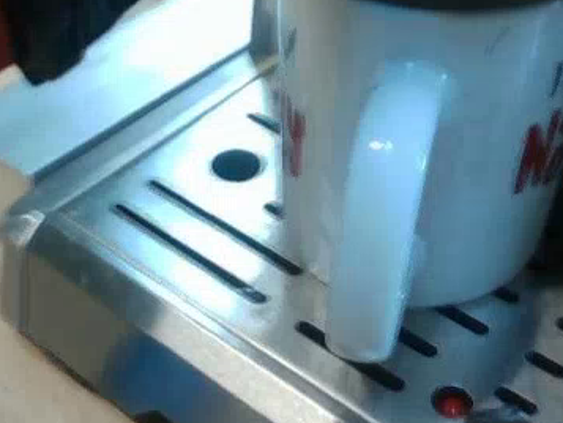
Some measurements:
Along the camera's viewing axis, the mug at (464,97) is 22.6 centimetres out.
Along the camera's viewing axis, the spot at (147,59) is 38.5 centimetres out.
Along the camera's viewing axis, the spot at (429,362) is 25.9 centimetres out.
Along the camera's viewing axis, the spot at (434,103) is 21.2 centimetres out.
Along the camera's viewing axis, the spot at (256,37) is 37.8 centimetres out.
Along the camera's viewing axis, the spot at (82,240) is 29.9 centimetres out.
